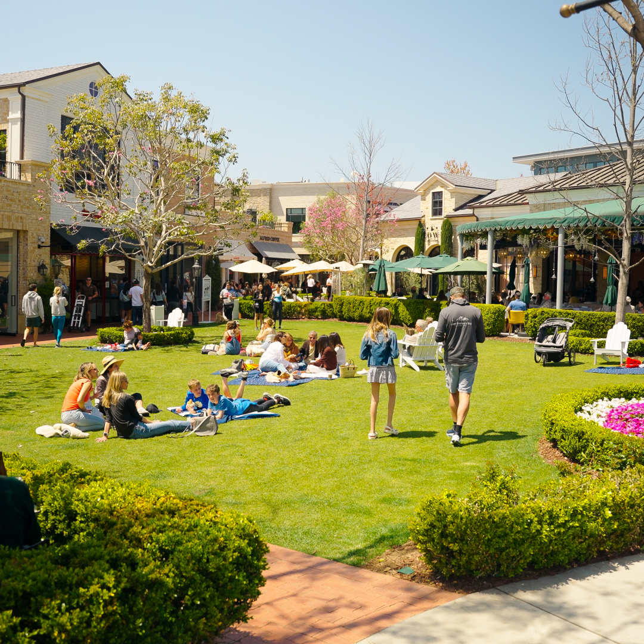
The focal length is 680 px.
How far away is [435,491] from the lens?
258 inches

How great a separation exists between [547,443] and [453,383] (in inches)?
54.4

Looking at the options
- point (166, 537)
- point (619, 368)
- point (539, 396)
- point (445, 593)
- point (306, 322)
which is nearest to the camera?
point (166, 537)

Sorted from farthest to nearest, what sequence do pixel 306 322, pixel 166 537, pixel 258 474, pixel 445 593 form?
1. pixel 306 322
2. pixel 258 474
3. pixel 445 593
4. pixel 166 537

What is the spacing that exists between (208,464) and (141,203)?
1470 cm

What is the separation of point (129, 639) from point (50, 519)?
1.52 m

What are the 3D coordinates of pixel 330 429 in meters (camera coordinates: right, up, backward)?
(0.11, -1.49, -9.44)

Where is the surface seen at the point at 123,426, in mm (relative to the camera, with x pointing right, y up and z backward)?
(-2608, -1369, -8922)

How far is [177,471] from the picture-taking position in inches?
292

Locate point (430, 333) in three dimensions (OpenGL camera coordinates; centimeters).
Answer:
(242, -26, -1517)

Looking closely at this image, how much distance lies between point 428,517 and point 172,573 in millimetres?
1946

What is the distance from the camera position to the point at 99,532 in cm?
402

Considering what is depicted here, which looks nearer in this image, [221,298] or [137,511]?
[137,511]

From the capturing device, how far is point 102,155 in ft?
83.7

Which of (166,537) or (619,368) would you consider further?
(619,368)

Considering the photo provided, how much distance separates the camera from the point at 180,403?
452 inches

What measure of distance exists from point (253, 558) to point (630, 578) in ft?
8.81

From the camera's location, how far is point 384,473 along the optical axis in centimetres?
722

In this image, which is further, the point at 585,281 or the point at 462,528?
the point at 585,281

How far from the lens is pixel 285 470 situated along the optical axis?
7.41 meters

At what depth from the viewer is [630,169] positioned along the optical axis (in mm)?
18641

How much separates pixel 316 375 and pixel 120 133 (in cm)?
1072

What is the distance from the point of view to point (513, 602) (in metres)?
4.29
